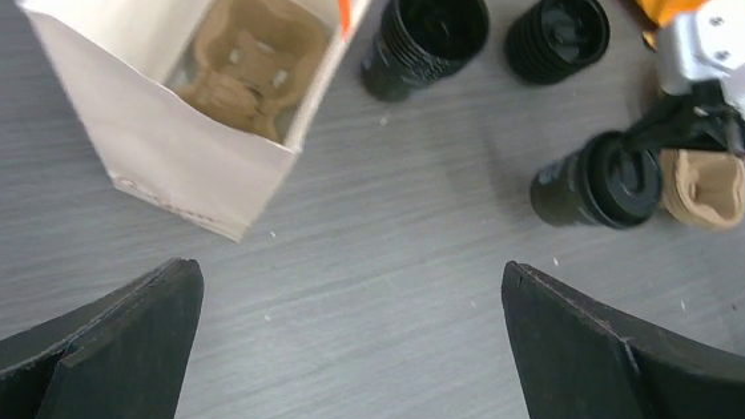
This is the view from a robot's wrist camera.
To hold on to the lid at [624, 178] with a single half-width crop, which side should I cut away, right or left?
left
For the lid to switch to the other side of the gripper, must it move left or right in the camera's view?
left
